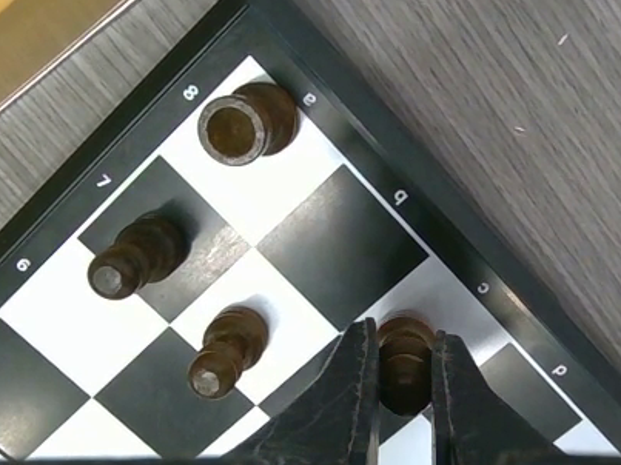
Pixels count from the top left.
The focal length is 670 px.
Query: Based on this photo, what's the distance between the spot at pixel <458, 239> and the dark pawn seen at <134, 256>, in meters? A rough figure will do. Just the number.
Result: 0.08
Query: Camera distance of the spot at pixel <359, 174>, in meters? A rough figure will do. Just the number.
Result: 0.16
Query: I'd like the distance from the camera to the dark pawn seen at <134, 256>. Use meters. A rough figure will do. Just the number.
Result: 0.16
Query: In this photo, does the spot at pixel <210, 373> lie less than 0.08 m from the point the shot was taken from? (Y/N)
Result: N
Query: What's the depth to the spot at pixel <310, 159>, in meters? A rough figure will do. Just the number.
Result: 0.17
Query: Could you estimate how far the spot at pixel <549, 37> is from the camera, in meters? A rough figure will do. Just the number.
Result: 0.16
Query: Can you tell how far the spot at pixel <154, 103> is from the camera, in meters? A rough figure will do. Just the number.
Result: 0.17
